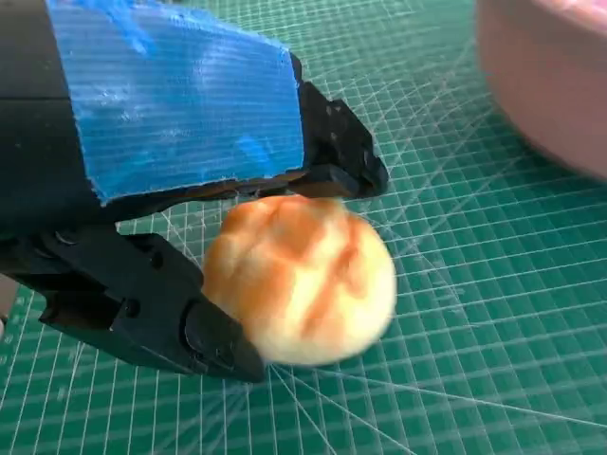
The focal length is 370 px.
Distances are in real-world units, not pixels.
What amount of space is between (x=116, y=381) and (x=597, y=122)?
219mm

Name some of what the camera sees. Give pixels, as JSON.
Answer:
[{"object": "bun", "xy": [303, 281]}]

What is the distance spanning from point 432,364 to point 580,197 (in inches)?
4.74

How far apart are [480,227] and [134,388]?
0.176 meters

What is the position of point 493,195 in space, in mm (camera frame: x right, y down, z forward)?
(100, -18, 194)

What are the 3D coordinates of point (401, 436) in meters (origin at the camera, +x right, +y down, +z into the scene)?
(0.037, 0.077, 0.137)

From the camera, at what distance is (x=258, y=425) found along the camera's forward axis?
14.4cm

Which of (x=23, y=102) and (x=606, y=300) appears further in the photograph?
(x=606, y=300)

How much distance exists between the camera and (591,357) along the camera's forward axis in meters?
0.145

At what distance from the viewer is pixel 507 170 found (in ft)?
0.664

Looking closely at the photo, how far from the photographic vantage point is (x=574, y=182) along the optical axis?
7.62 inches

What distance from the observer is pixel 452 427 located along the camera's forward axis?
0.449 feet

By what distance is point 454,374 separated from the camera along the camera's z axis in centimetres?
14.7

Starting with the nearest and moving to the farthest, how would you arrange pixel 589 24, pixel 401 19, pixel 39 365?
pixel 589 24
pixel 39 365
pixel 401 19

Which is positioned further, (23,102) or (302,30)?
(302,30)

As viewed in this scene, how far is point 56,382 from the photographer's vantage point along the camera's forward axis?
16.1 cm

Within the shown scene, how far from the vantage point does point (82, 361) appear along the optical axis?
0.539ft

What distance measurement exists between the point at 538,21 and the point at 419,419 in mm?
153
